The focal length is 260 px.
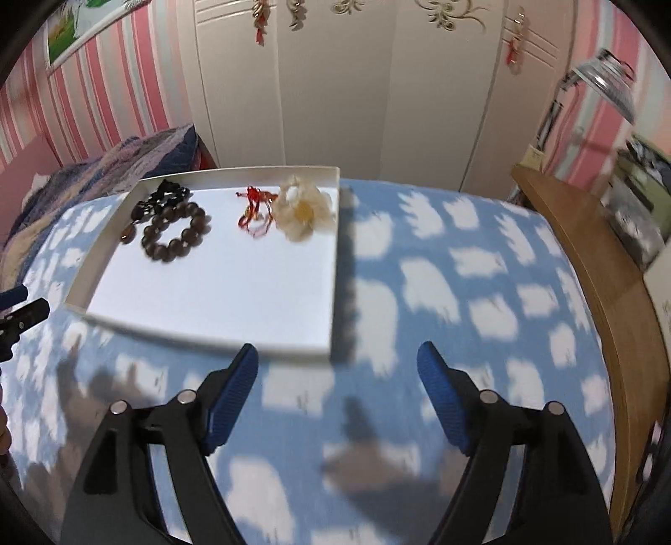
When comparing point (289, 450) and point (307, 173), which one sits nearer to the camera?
point (289, 450)

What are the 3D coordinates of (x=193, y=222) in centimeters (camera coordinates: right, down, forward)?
(-17.0, -6.3, 27.0)

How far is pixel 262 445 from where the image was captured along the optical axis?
16.3cm

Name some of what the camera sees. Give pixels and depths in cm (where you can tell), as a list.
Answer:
- red cord (252, 210)
- white wardrobe (336, 84): 74.6 cm

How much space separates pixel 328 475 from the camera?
5.94 inches

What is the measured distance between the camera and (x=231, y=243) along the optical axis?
275 millimetres

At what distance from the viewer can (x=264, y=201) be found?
31.4 cm

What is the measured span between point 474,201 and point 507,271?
5.16 inches

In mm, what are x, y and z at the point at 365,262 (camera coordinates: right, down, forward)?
(30, -14, 265)

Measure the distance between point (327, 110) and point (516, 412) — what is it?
1027 mm

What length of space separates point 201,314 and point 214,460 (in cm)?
13.8

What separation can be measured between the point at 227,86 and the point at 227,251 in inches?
34.56

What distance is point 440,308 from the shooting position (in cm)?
23.3

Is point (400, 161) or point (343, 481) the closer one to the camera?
point (343, 481)

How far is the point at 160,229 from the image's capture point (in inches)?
11.25

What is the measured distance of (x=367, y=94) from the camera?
776mm

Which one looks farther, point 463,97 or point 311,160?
point 311,160

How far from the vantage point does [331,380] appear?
0.647ft
